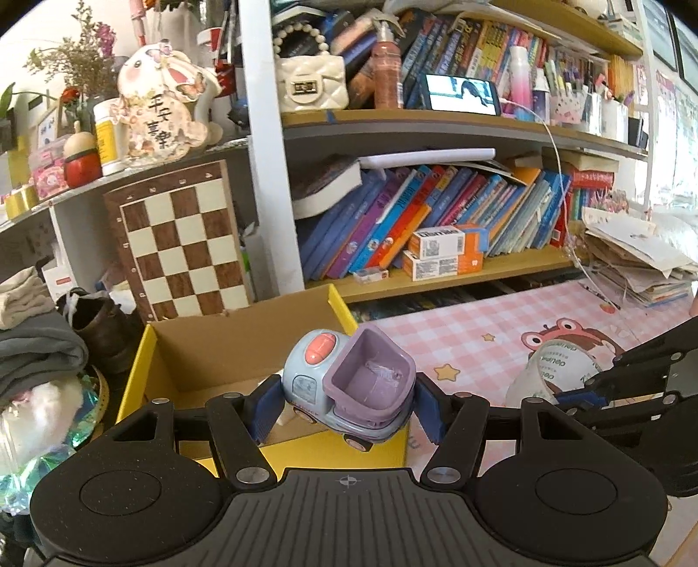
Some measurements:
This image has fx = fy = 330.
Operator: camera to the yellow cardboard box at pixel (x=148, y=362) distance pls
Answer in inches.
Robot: 12 inches
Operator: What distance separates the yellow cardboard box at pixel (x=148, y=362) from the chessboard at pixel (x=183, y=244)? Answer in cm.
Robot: 14 centimeters
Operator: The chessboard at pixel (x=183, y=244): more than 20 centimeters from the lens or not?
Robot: yes
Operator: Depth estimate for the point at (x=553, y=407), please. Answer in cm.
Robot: 8 centimeters
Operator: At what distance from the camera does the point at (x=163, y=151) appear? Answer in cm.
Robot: 35 centimeters
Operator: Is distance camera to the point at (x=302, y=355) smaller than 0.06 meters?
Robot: no
